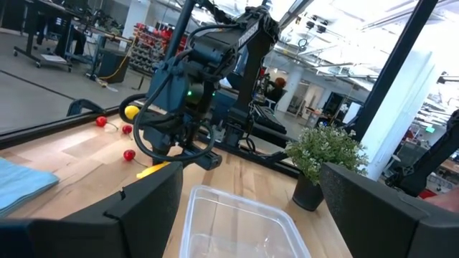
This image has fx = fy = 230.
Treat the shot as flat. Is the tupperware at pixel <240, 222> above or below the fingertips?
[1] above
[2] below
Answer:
[2]
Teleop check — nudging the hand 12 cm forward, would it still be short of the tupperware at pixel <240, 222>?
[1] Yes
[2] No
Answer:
[1]
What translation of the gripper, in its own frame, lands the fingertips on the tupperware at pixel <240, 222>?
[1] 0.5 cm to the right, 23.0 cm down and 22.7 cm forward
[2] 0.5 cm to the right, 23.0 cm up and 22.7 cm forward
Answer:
[1]
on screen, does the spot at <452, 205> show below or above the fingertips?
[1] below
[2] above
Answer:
[1]
